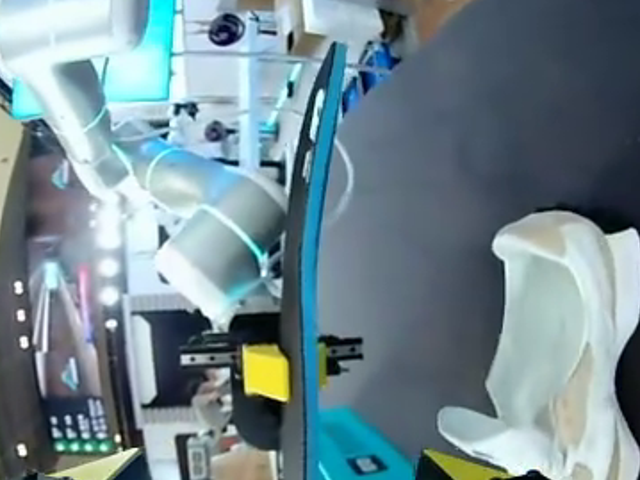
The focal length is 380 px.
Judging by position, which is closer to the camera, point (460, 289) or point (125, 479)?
point (125, 479)

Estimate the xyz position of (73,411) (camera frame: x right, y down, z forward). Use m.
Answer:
(-4.359, 2.861, 5.119)

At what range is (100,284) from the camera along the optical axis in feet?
18.178

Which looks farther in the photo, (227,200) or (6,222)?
(6,222)

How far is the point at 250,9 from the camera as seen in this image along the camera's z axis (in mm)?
2516

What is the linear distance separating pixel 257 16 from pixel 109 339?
5493 millimetres

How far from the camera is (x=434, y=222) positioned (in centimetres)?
50.5

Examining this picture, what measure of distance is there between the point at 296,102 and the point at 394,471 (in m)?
4.111

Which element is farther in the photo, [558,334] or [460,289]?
[460,289]

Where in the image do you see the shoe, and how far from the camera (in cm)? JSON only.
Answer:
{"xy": [564, 341], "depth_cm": 22.5}

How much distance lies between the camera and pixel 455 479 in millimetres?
71

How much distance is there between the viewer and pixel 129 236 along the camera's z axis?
574.1 cm

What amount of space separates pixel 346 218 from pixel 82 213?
6.229 m

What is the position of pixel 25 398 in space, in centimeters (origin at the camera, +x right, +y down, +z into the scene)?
(-505.7, 248.7, 458.9)

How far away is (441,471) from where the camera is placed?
0.255 feet

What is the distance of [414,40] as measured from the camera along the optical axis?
1.849 meters

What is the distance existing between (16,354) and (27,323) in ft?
1.959

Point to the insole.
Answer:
(314, 234)

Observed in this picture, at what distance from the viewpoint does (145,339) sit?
18.448 ft
